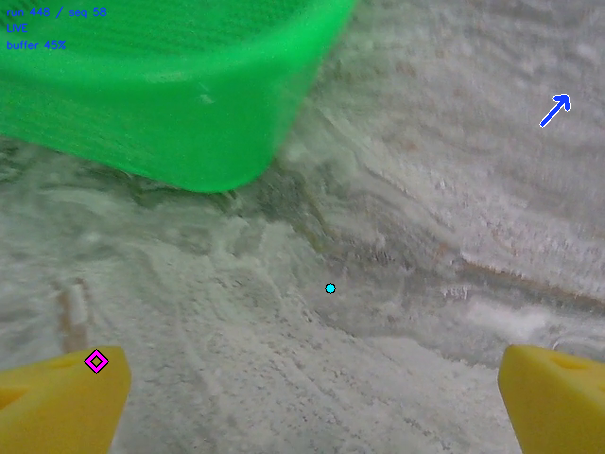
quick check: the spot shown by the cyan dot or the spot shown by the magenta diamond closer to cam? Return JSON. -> {"result": "spot shown by the magenta diamond"}
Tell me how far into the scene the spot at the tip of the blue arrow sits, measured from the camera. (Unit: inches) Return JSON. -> {"result_in": 9.6}
